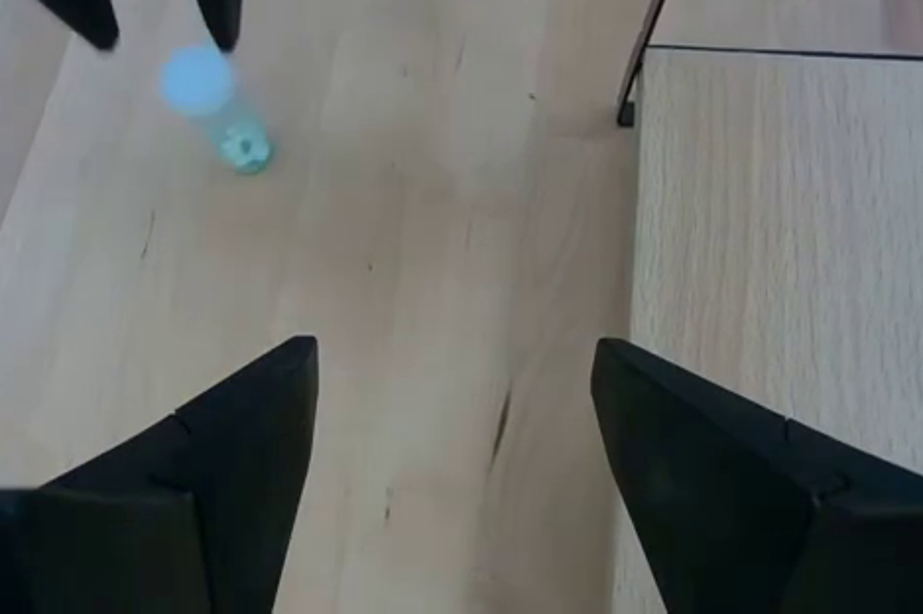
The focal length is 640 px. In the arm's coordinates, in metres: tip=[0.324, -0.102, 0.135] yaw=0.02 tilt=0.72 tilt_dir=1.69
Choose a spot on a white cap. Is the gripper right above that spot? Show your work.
White cap: pixel (197, 81)
Where the gripper would land: (459, 451)
Gap right in the image ≈ -0.091 m
Gap up in the image ≈ 0.126 m
Image right, in the arm's axes = (cos(yaw), sin(yaw)) = (cos(0.02), sin(0.02)) = (1.000, 0.020)
Image up, in the arm's axes = (-sin(yaw), cos(yaw)) = (-0.020, 1.000)
Move = gap right × image right + gap up × image up = -0.091 × (1.000, 0.020) + 0.126 × (-0.020, 1.000) = (-0.094, 0.124) m
Target = tip + move = (0.324, -0.102) + (-0.094, 0.124) = (0.230, 0.022) m
Length of the move = √((-0.094)² + 0.124²) = 0.156 m
Lined up (within 0.02 m)? 0.156 ≥ 0.02, so no
